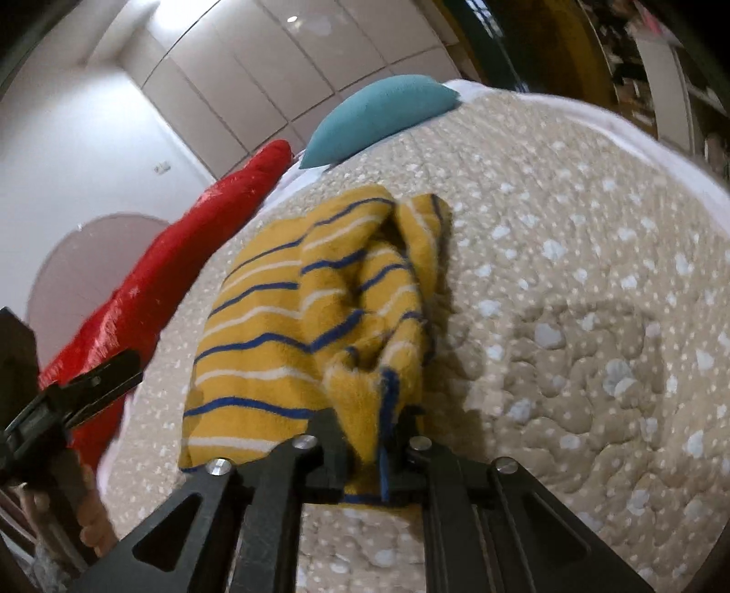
[request] Identify the one closer to the camera: the surface at x=163, y=220 or the surface at x=516, y=238.
[reply] the surface at x=516, y=238
[request] Between the surface at x=369, y=255 and the surface at x=233, y=168, which is nearer the lens?
[reply] the surface at x=369, y=255
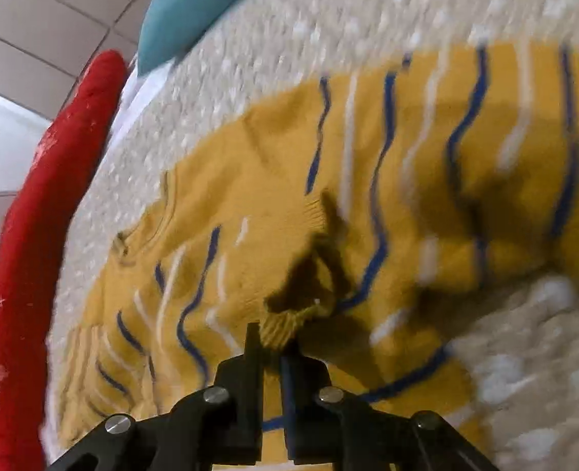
[request] Identify the one closer to the camera: the surface at x=198, y=76 or the surface at x=172, y=24.
[reply] the surface at x=198, y=76
[request] Between the surface at x=72, y=225 and the surface at x=432, y=402, which is nearer the lens?
[reply] the surface at x=432, y=402
